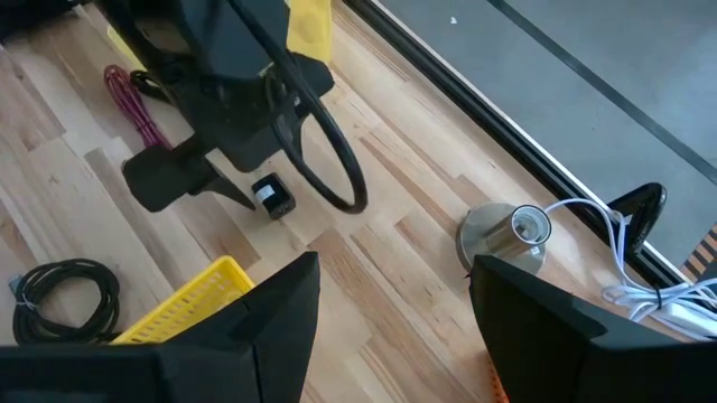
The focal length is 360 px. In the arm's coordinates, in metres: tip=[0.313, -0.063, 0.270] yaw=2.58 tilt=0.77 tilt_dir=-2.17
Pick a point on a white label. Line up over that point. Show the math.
White label: at (269, 191)
Spot straight below the gripper: (364, 333)
Error right in the image ≈ -0.101 m
Error up in the image ≈ 0.135 m
Image right, in the arm's axes = (cos(yaw), sin(yaw)) = (cos(2.58), sin(2.58)) = (-0.846, 0.533)
Image up, in the arm's axes = (-sin(yaw), cos(yaw)) = (-0.533, -0.846)
Move = error right · image right + error up · image up = -0.101 · (-0.846, 0.533) + 0.135 · (-0.533, -0.846) = (0.013, -0.168) m
New position = tip + move = (0.313, -0.063) + (0.013, -0.168) = (0.326, -0.231) m
Length of the move = √(0.013² + (-0.168)²) = 0.169 m
Lined up before the move (within 0.02 m)? 0.169 ≥ 0.02, so no
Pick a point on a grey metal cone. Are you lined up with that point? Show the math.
Grey metal cone: at (510, 234)
Spot straight below the gripper: (364, 333)
Error right in the image ≈ 0.142 m
Error up in the image ≈ 0.089 m
Image right, in the arm's axes = (cos(yaw), sin(yaw)) = (cos(2.58), sin(2.58)) = (-0.846, 0.533)
Image up, in the arm's axes = (-sin(yaw), cos(yaw)) = (-0.533, -0.846)
Move = error right · image right + error up · image up = 0.142 · (-0.846, 0.533) + 0.089 · (-0.533, -0.846) = (-0.168, 0.000) m
New position = tip + move = (0.313, -0.063) + (-0.168, 0.000) = (0.145, -0.063) m
Length of the move = √((-0.168)² + 0.000²) = 0.168 m
Lined up (within 0.02 m)? 0.168 ≥ 0.02, so no
